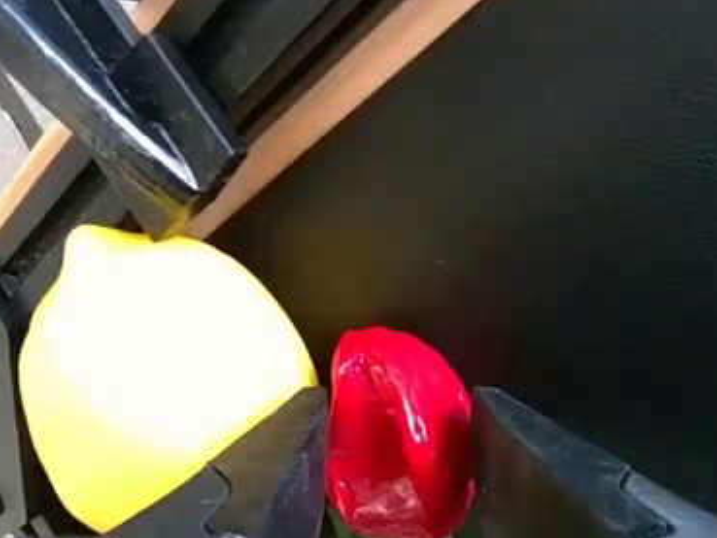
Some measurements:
From the camera, how far is the point at (529, 480)? Answer in cm. 7.8 centimetres
the depth at the point at (354, 399)? Answer in cm. 11.1 centimetres
Give the depth of the point at (585, 298) relative to the camera. Answer in cm. 10.2 centimetres
please estimate depth for the point at (490, 101)
Answer in cm. 10.1 centimetres
Need to know if the point at (521, 517) is further from the camera than the point at (173, 218). Reply YES or NO. NO
What's the camera's distance to the point at (375, 358)? Answer in cm. 11.1 centimetres
